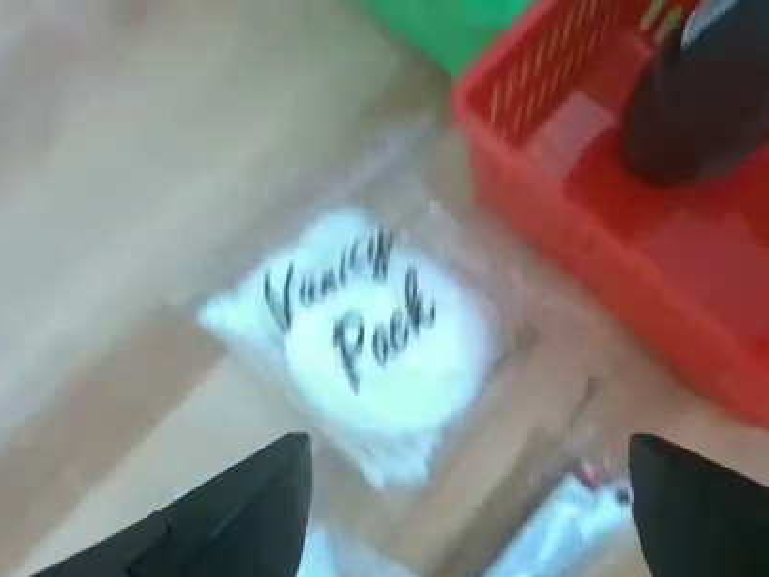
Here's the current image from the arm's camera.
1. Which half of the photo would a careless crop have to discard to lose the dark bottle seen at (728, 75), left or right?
Right
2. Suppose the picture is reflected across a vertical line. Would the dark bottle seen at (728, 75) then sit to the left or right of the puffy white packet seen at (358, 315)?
Left
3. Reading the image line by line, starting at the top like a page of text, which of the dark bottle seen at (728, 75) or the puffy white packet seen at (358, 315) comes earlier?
The dark bottle
